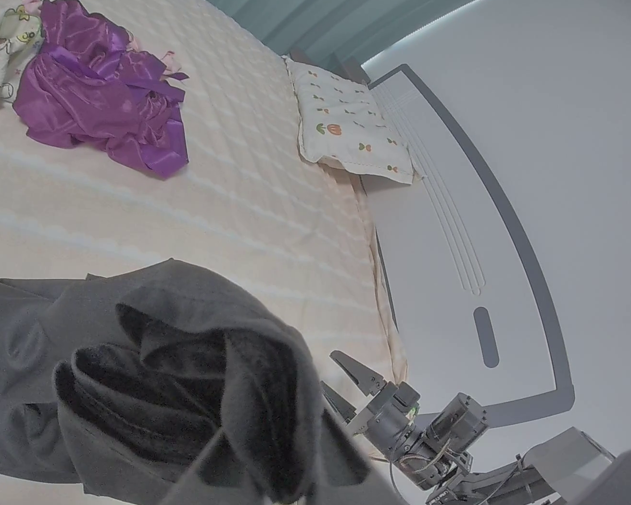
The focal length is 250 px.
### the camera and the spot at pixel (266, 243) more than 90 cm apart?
No.

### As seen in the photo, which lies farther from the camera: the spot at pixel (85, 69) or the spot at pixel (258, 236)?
The spot at pixel (258, 236).

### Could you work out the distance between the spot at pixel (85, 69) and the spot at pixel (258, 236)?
Around 36.2 cm.

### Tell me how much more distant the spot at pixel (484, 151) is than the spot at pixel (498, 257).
by 11.8 cm

